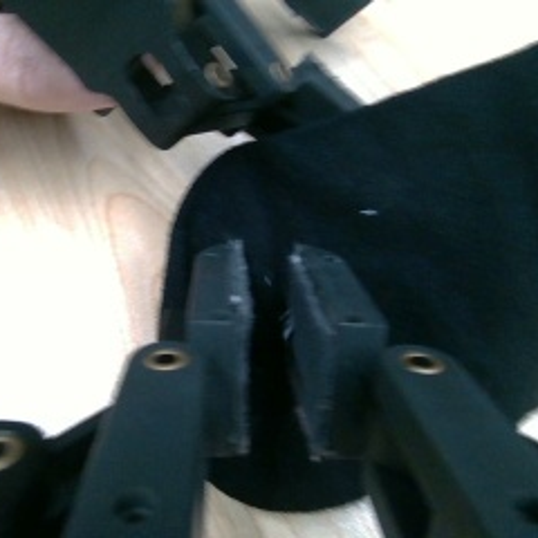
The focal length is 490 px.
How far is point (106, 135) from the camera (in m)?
0.156
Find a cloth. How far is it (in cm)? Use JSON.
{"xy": [498, 193], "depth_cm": 12.1}
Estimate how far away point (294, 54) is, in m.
0.174
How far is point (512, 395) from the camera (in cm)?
10.2
